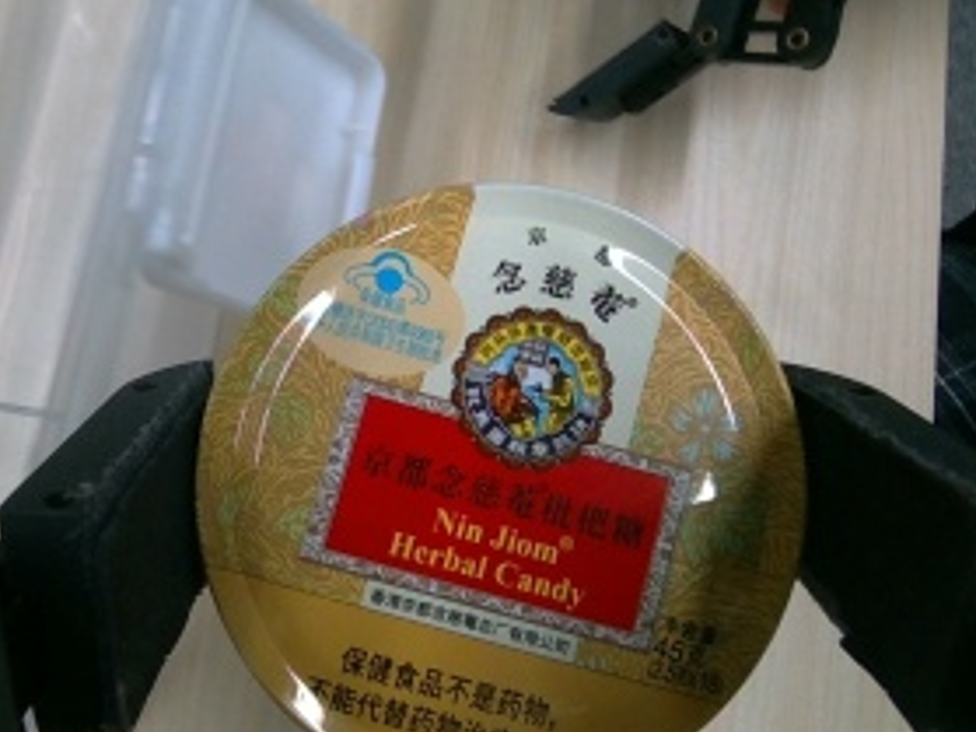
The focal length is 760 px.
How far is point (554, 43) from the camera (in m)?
0.245
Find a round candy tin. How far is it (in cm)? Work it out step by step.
Position in the image: (501, 467)
Endpoints: (201, 481), (802, 481)
Size in the image = 802 - 201 = 601 px
Actual size ≈ 6.5 cm
Distance from the camera = focal length · actual size / size in the image = 760 · 6.5 / 601 = 8.2 cm
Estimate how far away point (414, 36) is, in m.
0.243
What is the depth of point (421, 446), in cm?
8.0
